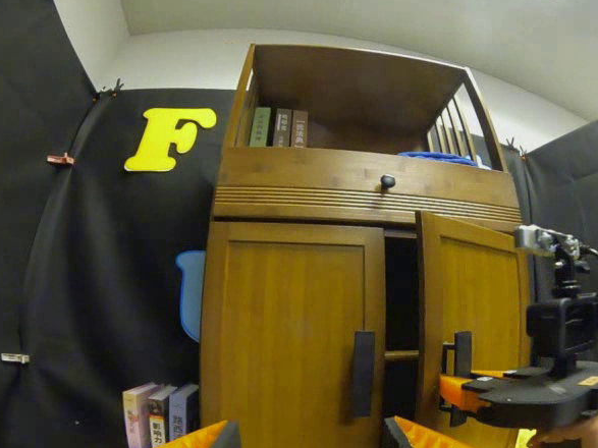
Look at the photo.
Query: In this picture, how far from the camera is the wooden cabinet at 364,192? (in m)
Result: 0.542m
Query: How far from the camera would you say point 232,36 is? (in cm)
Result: 215.1cm
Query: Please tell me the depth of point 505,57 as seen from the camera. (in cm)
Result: 197.4cm
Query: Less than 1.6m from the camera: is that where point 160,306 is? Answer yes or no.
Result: Yes
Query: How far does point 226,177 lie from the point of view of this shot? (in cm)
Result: 55.0cm
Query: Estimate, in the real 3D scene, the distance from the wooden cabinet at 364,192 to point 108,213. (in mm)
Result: 812mm
